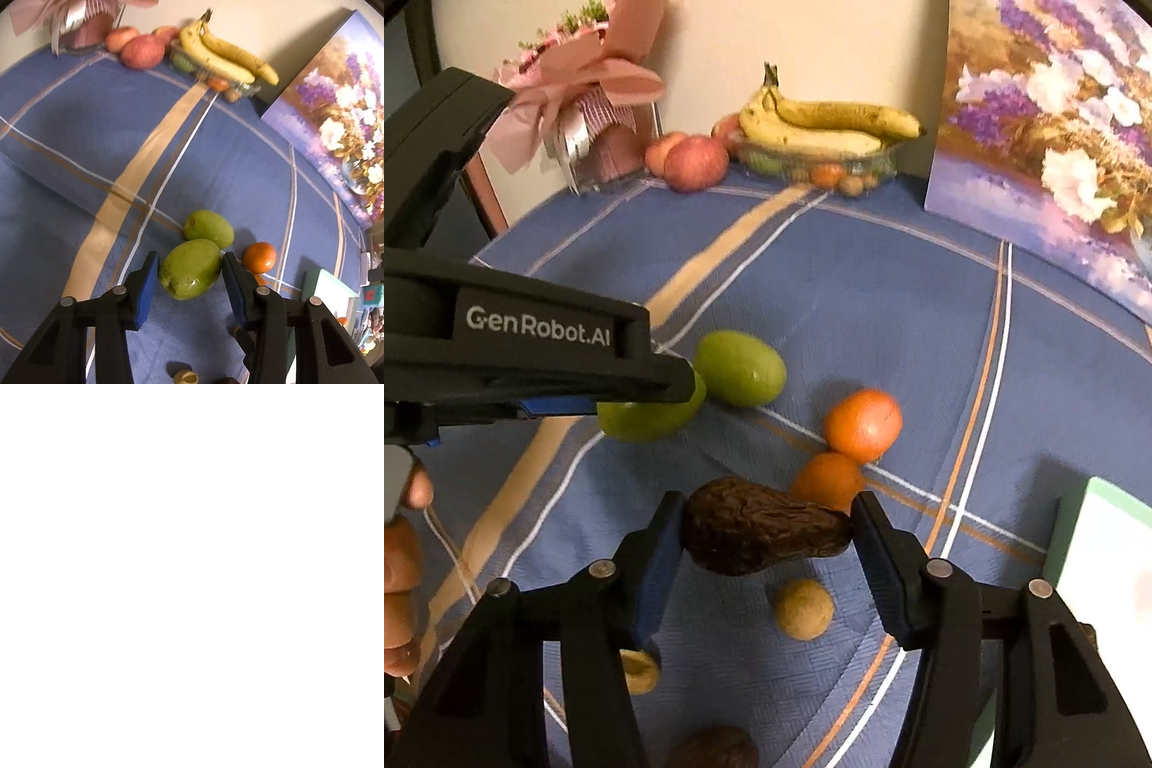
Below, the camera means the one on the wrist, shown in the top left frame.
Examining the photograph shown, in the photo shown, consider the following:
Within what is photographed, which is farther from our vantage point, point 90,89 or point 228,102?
point 228,102

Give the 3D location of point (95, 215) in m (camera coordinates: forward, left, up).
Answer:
(0.150, 0.090, -0.020)

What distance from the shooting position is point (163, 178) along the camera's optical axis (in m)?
0.193

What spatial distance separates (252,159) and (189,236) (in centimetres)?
16.8

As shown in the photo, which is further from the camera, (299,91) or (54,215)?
(299,91)

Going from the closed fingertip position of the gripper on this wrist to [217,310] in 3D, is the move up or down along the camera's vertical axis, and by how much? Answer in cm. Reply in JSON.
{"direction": "down", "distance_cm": 7.9}

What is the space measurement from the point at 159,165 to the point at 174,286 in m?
0.137

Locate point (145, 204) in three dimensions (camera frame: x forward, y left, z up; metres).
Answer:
(0.174, 0.046, -0.012)

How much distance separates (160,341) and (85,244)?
116mm

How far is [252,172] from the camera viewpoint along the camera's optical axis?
0.256m

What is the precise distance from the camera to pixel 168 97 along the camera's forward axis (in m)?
0.251

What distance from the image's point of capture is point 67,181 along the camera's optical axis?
0.491 ft

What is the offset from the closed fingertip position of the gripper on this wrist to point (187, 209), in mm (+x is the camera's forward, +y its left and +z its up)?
(64, 1, 27)

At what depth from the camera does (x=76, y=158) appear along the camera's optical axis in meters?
0.162

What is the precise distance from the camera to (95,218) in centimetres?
14.9

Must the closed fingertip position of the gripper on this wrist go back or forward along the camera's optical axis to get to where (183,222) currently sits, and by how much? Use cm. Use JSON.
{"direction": "forward", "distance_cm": 5.7}

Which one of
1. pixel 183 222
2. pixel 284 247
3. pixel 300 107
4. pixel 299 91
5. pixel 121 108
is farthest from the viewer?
pixel 300 107

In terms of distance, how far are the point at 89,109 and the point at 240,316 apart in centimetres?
25.7

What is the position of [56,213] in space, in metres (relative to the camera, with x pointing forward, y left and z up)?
(0.134, 0.127, -0.017)

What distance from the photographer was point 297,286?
21.7 cm

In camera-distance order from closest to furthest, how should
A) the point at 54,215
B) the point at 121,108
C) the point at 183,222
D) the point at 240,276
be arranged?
the point at 240,276, the point at 54,215, the point at 183,222, the point at 121,108

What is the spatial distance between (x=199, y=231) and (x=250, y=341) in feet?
0.340

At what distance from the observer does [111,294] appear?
0.066 metres

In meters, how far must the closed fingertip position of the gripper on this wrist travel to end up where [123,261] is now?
0.063

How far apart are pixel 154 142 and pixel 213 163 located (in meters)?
0.080

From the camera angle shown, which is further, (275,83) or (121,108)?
(275,83)

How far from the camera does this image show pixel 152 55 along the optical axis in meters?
0.236
